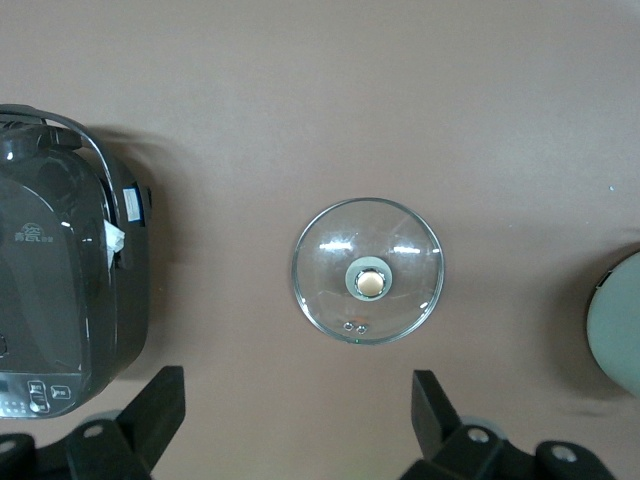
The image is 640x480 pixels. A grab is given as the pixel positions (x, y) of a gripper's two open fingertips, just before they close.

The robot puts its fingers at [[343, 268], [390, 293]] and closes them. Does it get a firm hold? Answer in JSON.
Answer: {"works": true}

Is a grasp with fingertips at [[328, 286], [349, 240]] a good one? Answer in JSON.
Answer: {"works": false, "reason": "misses"}

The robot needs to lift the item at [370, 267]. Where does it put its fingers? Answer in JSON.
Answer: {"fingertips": [[340, 286], [394, 269]]}

